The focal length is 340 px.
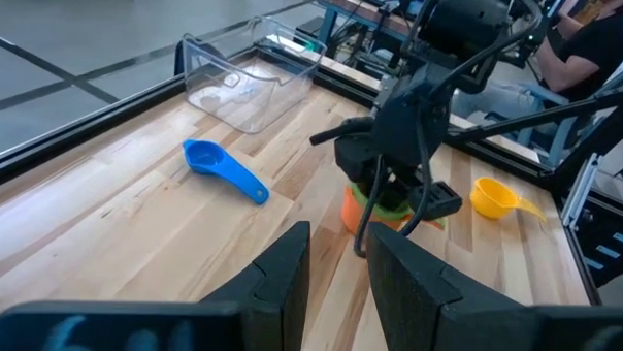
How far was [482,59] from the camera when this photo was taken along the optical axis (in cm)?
27.9

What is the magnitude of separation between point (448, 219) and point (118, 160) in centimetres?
49.1

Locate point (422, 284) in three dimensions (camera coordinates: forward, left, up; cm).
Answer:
(6.6, -2.2, -2.2)

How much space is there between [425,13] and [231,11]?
362.4 centimetres

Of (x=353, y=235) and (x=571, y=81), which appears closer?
(x=353, y=235)

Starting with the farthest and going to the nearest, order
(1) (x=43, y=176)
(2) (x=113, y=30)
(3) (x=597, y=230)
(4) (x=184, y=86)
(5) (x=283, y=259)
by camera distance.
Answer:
(2) (x=113, y=30)
(3) (x=597, y=230)
(4) (x=184, y=86)
(1) (x=43, y=176)
(5) (x=283, y=259)

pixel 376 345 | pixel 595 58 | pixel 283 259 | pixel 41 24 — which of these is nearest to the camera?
pixel 283 259

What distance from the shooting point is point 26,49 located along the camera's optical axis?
197.8 cm

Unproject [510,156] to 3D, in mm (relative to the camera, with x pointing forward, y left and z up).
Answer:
(746, -447, 43)

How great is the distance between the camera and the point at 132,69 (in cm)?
214.5

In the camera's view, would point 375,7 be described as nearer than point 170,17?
Yes

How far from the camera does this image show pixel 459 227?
1.737ft

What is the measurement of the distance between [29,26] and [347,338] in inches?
111.92

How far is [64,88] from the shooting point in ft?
5.95

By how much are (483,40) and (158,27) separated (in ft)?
9.79

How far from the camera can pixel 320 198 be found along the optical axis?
0.49 metres

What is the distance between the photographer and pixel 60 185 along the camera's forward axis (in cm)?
37.7

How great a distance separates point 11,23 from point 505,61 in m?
2.95

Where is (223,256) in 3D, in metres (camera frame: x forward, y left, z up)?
(0.370, 0.098, -0.090)

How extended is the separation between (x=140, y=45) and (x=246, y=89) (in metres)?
2.35

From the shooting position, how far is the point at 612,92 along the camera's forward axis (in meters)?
0.59

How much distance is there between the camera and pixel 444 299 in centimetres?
6.0

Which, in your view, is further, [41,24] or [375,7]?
[41,24]
